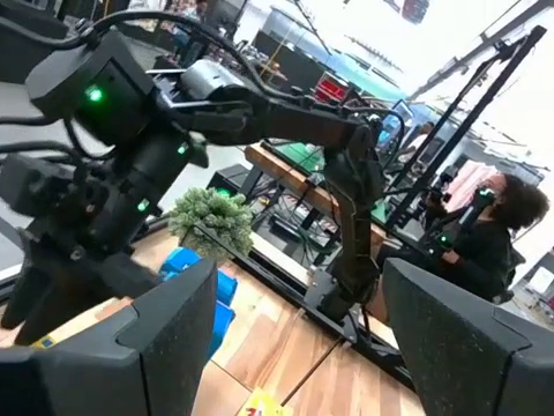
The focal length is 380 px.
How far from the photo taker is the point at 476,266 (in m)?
1.80

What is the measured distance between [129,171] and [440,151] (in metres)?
1.66

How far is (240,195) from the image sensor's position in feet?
2.31

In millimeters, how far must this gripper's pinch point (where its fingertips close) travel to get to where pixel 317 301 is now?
690

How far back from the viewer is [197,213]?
626 mm

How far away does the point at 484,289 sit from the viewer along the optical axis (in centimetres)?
177.8

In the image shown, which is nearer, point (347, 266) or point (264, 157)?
point (347, 266)

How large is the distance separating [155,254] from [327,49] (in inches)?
198.65

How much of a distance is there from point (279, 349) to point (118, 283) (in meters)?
0.42

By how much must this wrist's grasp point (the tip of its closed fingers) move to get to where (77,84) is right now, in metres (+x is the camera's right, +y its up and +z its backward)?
(-0.142, 0.103, -0.139)

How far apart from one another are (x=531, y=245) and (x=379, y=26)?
329.0 cm

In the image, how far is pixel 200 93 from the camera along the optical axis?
317 millimetres

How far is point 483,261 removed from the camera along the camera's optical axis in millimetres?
1795

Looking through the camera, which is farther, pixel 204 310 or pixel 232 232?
pixel 232 232

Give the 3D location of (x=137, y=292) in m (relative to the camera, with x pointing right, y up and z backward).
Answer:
(-0.096, -0.058, -0.255)

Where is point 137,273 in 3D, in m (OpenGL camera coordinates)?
(-0.098, -0.046, -0.261)

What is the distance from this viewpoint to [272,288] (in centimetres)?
77.1

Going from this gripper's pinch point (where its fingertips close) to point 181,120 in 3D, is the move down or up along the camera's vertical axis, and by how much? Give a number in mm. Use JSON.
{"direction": "up", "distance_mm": 89}

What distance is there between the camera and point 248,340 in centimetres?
59.6

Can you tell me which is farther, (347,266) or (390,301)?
(347,266)

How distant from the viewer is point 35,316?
0.28 meters

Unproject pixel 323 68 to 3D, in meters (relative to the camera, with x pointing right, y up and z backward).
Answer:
(0.629, 1.879, -5.065)

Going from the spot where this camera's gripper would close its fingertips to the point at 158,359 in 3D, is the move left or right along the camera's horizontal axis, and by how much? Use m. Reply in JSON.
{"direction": "left", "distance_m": 0.028}

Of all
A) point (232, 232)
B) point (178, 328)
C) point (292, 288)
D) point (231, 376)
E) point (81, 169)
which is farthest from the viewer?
point (292, 288)

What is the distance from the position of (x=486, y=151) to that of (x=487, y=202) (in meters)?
3.01

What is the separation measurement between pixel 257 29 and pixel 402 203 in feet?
13.84

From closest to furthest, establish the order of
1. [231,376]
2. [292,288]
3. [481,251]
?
[231,376] < [292,288] < [481,251]
